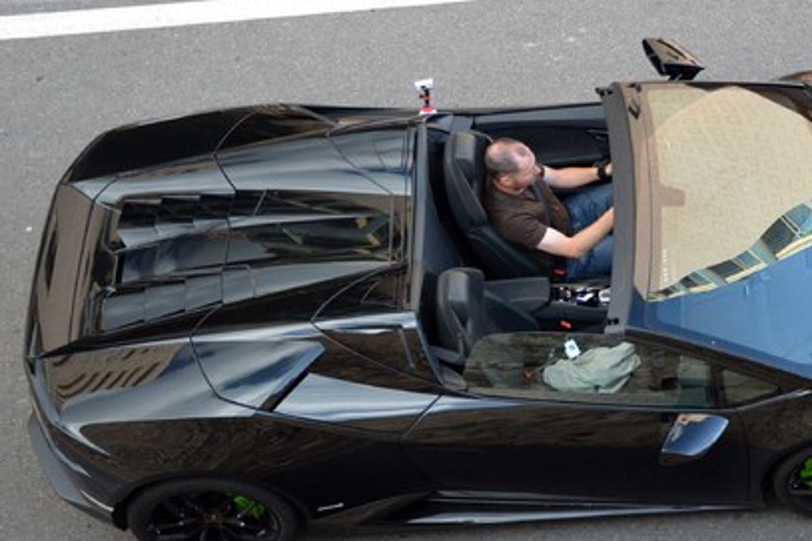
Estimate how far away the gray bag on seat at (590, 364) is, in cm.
518.0
